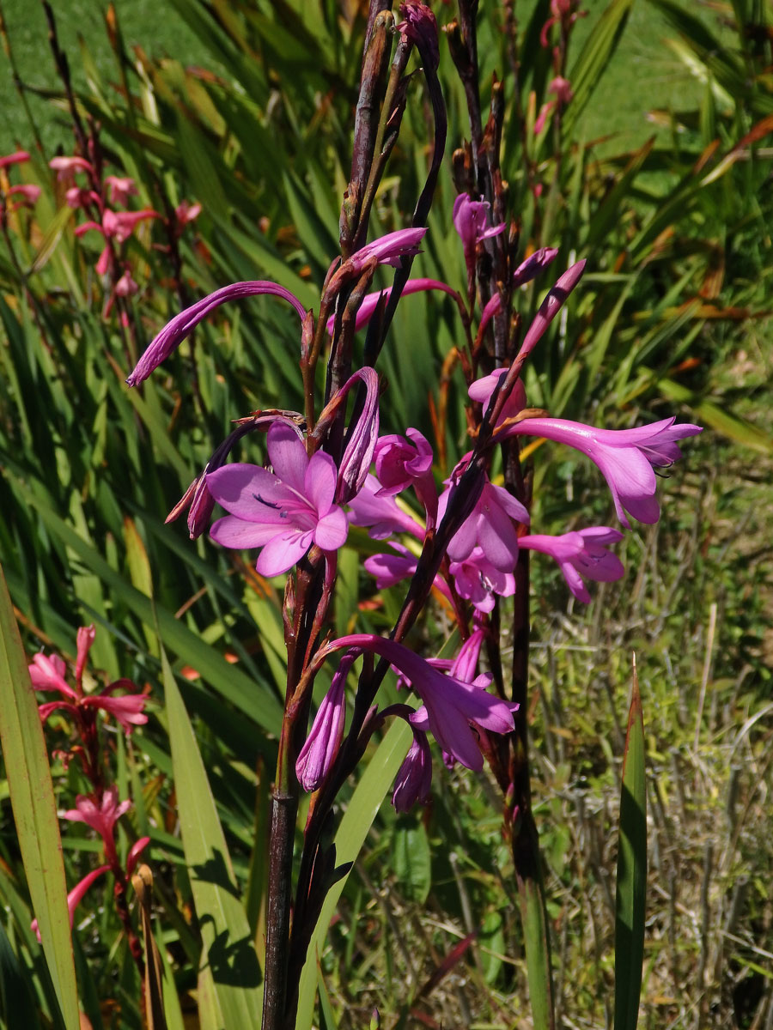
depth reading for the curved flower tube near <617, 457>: 44.7 centimeters
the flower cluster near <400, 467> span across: 17.4 centimeters
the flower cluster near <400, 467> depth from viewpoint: 44.3 centimeters
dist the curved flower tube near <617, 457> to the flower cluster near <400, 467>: 6.8 centimeters
